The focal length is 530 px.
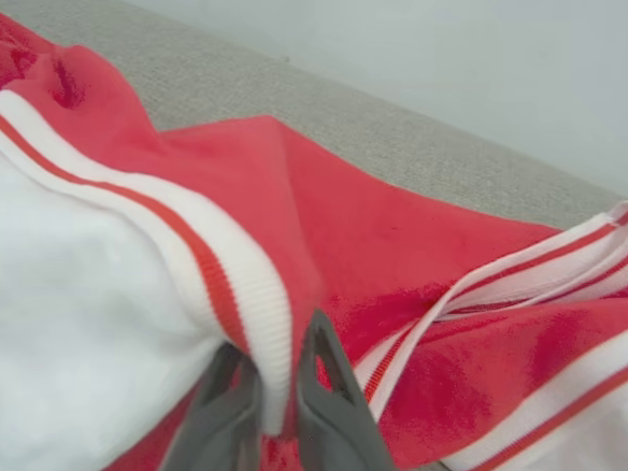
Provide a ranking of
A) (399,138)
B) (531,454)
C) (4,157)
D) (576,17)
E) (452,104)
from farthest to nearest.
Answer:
1. (452,104)
2. (576,17)
3. (399,138)
4. (531,454)
5. (4,157)

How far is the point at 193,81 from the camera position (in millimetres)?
294

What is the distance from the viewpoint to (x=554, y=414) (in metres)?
0.156

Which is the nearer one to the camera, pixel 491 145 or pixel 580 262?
pixel 580 262

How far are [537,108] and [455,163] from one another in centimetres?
24.3

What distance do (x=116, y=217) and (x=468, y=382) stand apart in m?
0.117

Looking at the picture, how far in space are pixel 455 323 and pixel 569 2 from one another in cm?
36.4

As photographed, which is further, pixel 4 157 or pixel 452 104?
pixel 452 104

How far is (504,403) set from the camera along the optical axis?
162mm

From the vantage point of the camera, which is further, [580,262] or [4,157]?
[580,262]

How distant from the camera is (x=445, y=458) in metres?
0.167

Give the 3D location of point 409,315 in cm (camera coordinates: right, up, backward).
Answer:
(3.3, -2.8, -18.1)

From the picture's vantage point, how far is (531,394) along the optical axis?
161 mm

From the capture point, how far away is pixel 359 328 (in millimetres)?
175

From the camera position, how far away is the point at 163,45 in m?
0.315

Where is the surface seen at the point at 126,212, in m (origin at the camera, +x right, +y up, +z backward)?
(-0.039, 0.005, -0.109)

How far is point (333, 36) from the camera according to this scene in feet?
1.669

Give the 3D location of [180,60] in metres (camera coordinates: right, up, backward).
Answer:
(-0.074, 0.096, -0.306)

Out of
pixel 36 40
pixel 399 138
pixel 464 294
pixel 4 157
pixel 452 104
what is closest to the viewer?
pixel 4 157

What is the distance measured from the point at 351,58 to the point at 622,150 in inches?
10.09

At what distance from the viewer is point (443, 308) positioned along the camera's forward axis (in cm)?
17.6

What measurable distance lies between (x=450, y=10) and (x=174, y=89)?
0.925 feet

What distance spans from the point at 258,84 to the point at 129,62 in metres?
0.069
